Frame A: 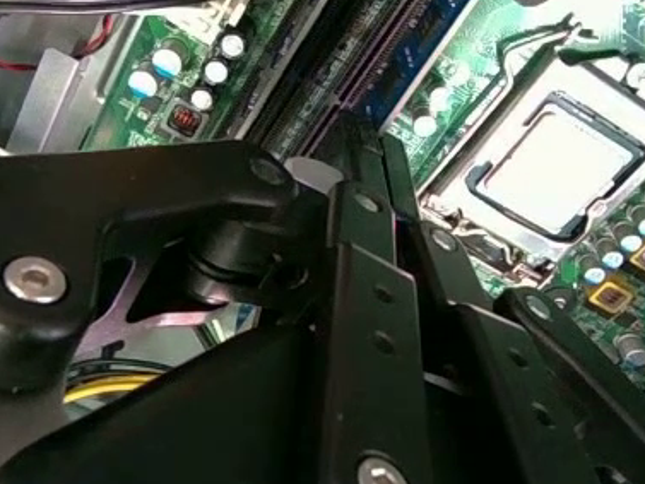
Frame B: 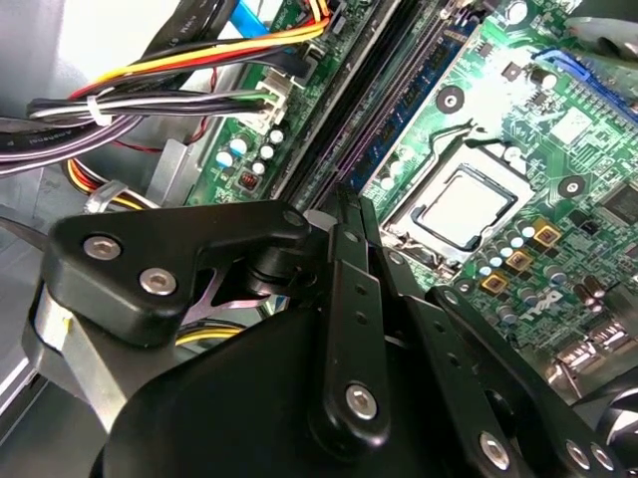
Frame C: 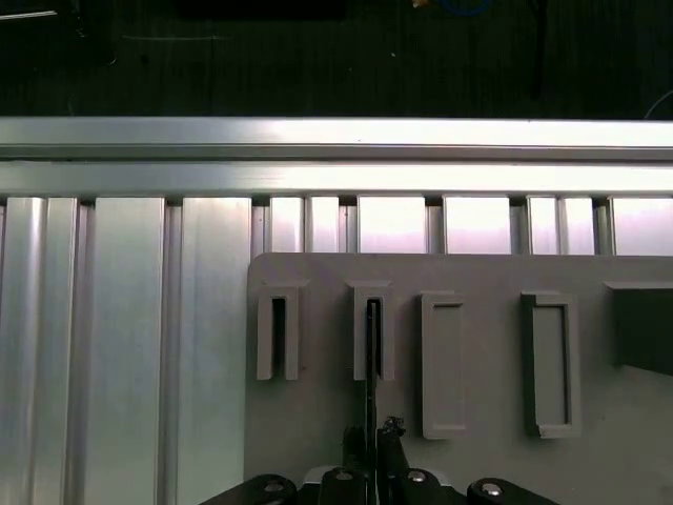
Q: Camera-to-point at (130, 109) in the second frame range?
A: I'd say 12.7 centimetres.
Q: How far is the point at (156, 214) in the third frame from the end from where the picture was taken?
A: Roughly 9.6 centimetres.
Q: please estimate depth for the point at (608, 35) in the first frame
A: Around 17.2 centimetres.
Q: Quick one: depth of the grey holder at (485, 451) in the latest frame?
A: 17.8 centimetres or so.
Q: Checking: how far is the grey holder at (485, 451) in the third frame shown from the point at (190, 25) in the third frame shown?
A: Approximately 109.9 centimetres.
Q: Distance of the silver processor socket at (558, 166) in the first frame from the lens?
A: Roughly 19.0 centimetres from the viewpoint.
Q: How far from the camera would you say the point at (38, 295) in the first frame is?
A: 7.3 centimetres.
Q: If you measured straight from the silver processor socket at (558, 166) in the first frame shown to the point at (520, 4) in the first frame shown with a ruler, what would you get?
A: Estimated: 4.7 centimetres.
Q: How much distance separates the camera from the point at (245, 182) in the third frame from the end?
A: Depth: 11.3 centimetres.
